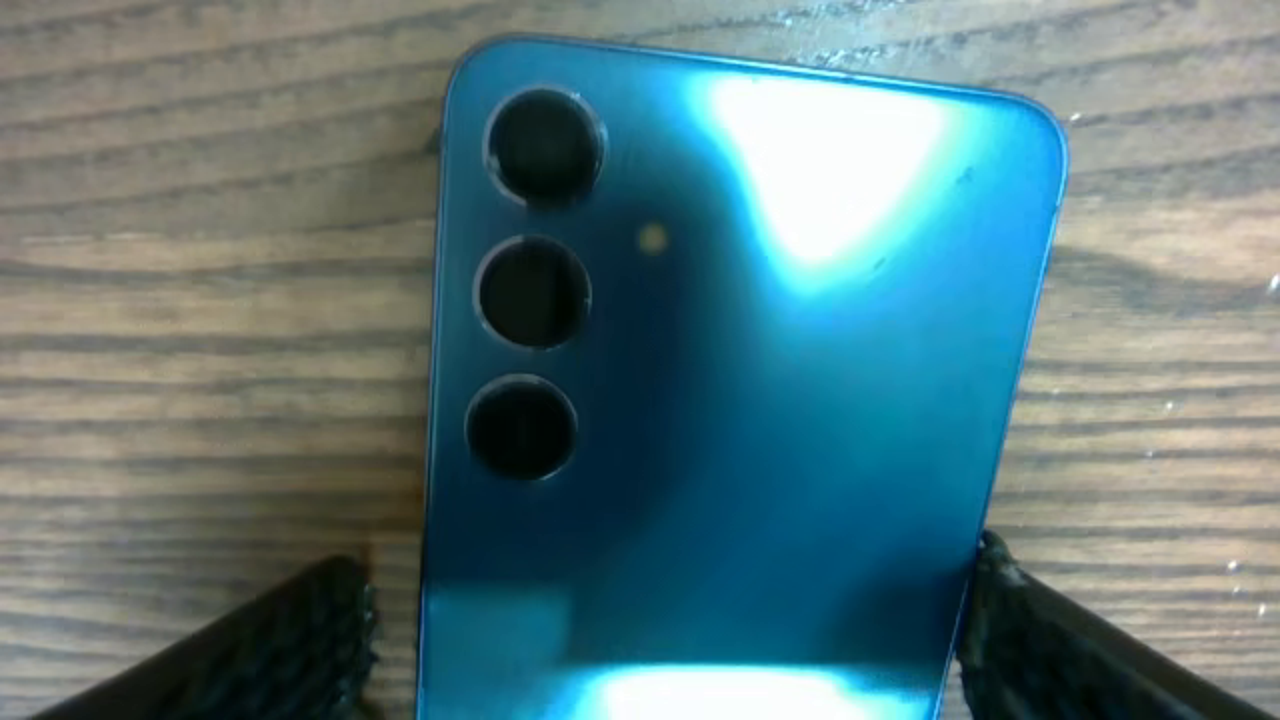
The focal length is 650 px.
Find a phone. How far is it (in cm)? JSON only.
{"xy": [745, 237], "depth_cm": 7.8}
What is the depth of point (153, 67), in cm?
8.2
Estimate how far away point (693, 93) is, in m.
0.075
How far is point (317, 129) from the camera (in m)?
0.083
